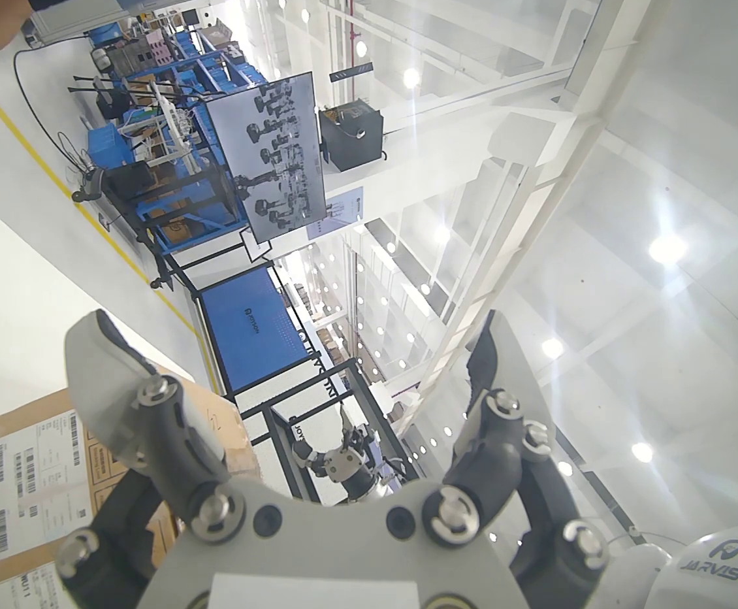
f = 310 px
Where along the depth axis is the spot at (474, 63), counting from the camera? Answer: 4.15 m
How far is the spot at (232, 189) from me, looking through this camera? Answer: 2.55 m
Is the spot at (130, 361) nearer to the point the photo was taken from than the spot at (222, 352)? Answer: yep
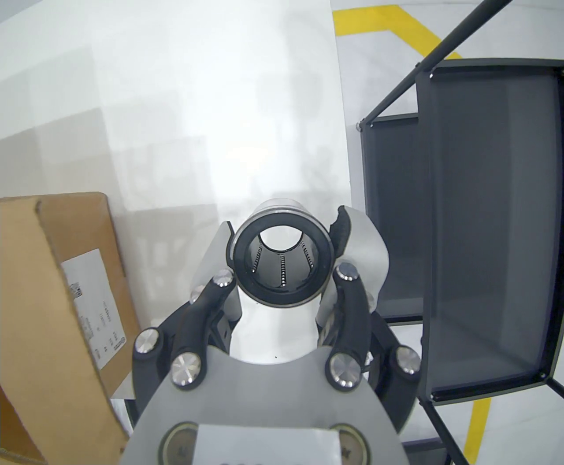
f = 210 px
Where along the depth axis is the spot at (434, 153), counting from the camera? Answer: 0.42 m
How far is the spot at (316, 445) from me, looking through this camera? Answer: 0.04 m
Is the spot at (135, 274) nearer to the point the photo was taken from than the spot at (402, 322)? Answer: yep
